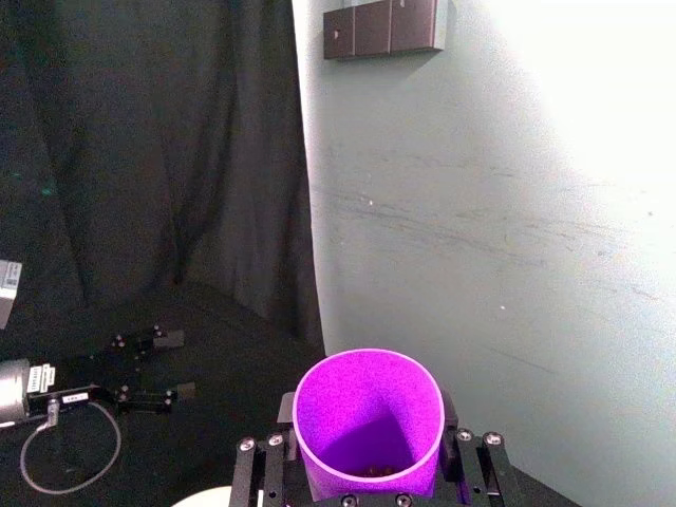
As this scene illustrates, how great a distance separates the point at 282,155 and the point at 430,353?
0.542m

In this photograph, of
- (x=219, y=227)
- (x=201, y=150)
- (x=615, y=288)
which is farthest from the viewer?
(x=219, y=227)

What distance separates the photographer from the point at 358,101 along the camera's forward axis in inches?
34.21

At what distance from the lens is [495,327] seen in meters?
0.765

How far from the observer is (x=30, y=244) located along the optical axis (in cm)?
73.5

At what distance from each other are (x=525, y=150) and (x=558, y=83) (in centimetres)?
10.3

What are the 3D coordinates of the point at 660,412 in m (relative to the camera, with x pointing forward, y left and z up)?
(0.609, -0.477, -0.234)

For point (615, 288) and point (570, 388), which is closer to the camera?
point (615, 288)

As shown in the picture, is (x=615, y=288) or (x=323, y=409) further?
(x=615, y=288)

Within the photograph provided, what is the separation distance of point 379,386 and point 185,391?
336 mm

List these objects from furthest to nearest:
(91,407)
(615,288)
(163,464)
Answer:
1. (615,288)
2. (91,407)
3. (163,464)

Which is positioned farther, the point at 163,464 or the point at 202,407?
the point at 202,407

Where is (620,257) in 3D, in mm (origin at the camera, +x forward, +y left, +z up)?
(597, -410, -4)

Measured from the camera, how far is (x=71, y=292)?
79.6 cm

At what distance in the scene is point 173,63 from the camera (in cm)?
79.3

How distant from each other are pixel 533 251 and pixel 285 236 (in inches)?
21.13

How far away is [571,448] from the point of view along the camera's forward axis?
71.6 cm

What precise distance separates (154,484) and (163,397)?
110 mm

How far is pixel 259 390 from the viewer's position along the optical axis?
58.9 centimetres

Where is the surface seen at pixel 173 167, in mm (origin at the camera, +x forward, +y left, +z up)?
(852, 336, 178)

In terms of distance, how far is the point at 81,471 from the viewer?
453mm

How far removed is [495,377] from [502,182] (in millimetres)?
370

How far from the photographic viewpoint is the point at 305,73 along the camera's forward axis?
95.0 centimetres
